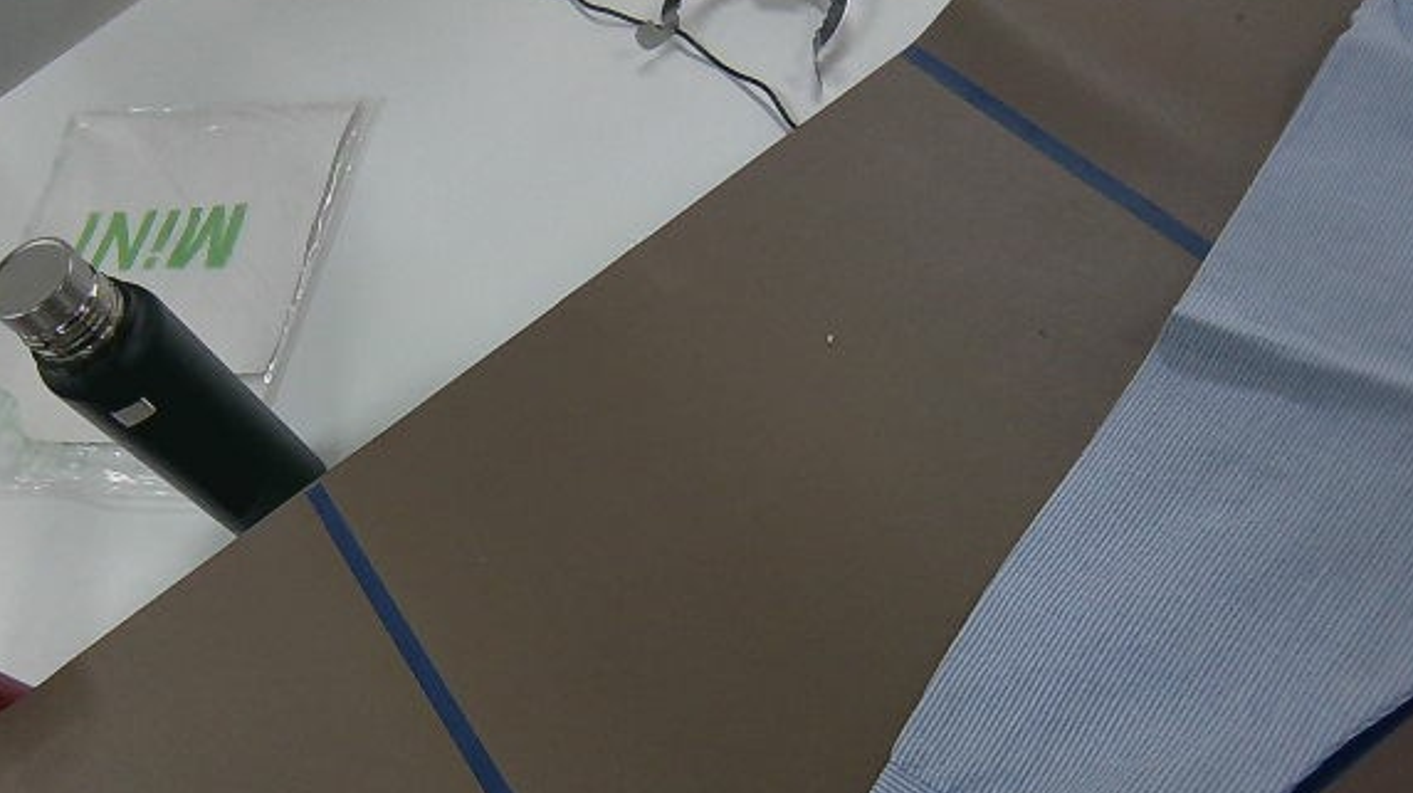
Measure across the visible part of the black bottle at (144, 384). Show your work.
True span ≈ 6.7 cm
Edges: (102, 427), (194, 335)
Span in the image = √((194 − 102)² + (427 − 335)²) = 130 px
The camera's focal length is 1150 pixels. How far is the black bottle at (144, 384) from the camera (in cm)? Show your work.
Depth = focal length × true span ÷ span in the image = 1150 × 6.7 ÷ 130 = 59.3 cm
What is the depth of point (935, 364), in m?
0.537
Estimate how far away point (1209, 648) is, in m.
0.447
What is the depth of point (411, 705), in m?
0.530
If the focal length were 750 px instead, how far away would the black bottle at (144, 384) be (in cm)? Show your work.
Depth = focal length × true span ÷ span in the image = 750 × 6.7 ÷ 130 = 38.7 cm
